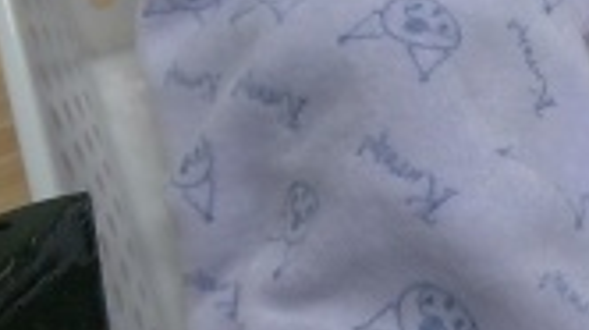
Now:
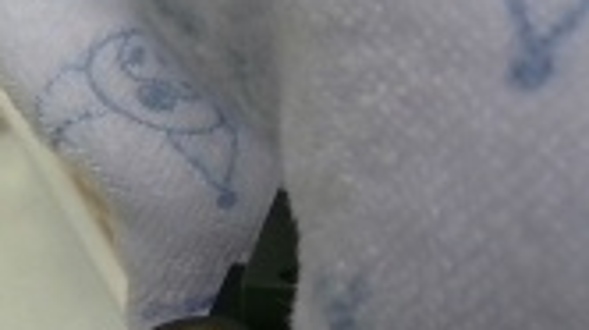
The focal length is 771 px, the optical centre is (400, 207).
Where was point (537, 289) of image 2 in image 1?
out of view
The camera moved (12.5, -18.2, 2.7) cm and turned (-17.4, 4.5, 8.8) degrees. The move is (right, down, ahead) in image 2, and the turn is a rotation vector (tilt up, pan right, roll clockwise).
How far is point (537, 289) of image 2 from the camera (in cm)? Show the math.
In image 1: out of view, so can't triangulate
Estimated depth ≈ 6.0 cm
